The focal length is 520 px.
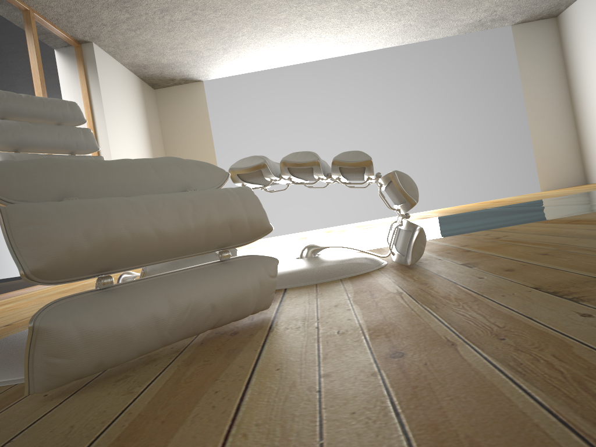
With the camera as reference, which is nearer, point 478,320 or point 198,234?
point 478,320

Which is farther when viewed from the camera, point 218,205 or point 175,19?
point 175,19

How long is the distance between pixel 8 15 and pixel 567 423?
16.1 feet

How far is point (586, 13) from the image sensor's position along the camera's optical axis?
264 inches

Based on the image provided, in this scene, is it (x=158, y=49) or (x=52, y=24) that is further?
(x=158, y=49)

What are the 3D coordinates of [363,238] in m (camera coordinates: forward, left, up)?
(3.44, -0.44, -0.21)

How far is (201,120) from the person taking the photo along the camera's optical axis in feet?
25.0

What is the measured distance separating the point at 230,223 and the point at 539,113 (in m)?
7.47

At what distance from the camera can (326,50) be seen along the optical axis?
283 inches

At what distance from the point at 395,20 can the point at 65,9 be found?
3.80 meters

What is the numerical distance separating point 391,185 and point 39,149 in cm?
159

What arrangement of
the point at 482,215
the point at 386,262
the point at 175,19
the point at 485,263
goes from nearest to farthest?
1. the point at 485,263
2. the point at 386,262
3. the point at 482,215
4. the point at 175,19

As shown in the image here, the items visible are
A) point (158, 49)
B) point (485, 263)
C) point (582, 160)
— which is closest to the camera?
point (485, 263)

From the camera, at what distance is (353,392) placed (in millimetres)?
590

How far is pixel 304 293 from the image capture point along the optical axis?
4.70 ft

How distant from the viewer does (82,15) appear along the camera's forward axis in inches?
193

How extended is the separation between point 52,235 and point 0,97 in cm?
173

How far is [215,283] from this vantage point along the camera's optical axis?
1.01m

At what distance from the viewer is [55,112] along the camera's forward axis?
2.40 meters

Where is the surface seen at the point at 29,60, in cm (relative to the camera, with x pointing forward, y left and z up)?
(445, 231, 127)

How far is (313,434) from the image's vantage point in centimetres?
50

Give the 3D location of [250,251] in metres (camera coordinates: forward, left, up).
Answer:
(4.31, 0.40, -0.37)

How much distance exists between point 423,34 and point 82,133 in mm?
5887
